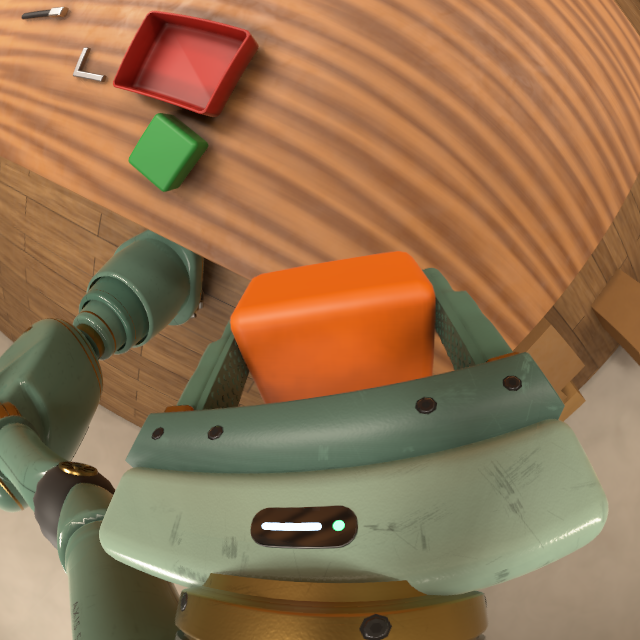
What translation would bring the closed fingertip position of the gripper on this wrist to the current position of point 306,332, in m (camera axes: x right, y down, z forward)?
(-0.014, 0.013, -0.035)

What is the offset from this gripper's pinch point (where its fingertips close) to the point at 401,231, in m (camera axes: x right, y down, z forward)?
(0.117, -0.127, 0.263)

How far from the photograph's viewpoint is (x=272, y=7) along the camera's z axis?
0.228 meters

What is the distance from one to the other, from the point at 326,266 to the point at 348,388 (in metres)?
0.060

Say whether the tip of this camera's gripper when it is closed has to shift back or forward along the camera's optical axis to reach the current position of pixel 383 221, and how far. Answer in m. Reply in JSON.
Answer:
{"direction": "forward", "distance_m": 0.256}

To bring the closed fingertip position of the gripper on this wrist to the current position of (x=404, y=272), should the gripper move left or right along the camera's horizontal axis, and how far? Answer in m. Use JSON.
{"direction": "right", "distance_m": 0.028}

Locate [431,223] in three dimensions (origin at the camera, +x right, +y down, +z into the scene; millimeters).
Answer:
(172, -149, 405)

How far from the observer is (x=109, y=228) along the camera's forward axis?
1.188 meters

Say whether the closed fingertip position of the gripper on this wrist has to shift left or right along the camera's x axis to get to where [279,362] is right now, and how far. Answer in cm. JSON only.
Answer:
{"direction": "left", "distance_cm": 2.6}

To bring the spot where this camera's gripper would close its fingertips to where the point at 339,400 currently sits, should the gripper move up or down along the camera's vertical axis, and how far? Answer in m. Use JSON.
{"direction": "down", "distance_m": 0.027}

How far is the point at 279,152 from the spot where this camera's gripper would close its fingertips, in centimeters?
31.4

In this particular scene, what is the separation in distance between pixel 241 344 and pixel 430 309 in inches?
3.20

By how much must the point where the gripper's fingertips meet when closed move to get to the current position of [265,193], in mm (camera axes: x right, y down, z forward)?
(-88, -178, 238)

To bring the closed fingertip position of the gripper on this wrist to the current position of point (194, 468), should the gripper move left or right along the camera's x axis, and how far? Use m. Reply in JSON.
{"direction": "left", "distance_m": 0.038}

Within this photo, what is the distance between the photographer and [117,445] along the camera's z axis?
1873 millimetres

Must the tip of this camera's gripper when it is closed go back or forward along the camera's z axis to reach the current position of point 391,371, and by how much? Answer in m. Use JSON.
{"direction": "back", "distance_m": 0.025}

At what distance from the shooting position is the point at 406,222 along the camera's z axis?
16.02 inches

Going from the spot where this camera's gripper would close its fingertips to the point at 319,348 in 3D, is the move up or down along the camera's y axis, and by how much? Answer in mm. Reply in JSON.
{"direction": "down", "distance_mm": 20}

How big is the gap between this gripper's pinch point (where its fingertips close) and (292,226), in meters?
0.301

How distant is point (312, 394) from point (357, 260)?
0.227 feet
